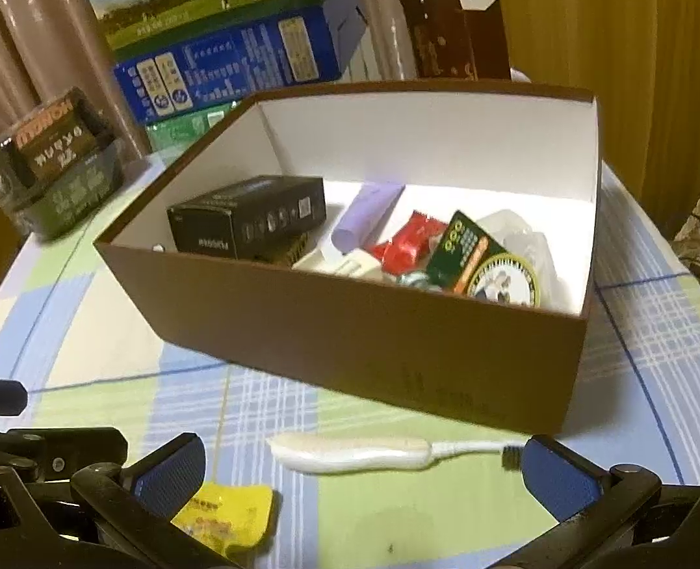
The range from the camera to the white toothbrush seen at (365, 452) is 11.0in.
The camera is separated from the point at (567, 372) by 8.4in.
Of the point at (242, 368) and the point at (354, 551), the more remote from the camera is the point at (242, 368).
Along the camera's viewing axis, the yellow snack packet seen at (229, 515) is 10.9in out.
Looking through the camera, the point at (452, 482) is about 10.4in away.
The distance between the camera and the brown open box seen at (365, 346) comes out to 10.7in.
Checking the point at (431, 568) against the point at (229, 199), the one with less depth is the point at (431, 568).
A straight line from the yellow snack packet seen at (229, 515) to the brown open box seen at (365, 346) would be 5.5in long.
